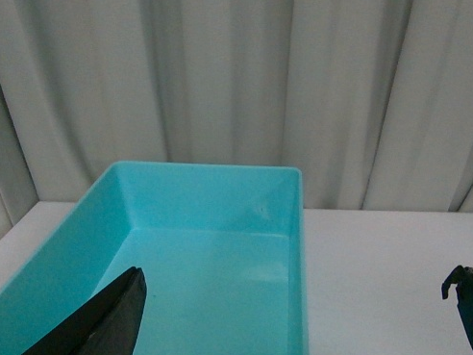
Relative move from jaws to the turquoise bin seen at [212, 271]? In cm, please. Use signs: + is right and up and forward. Answer: [-6.4, -24.8, 27.4]
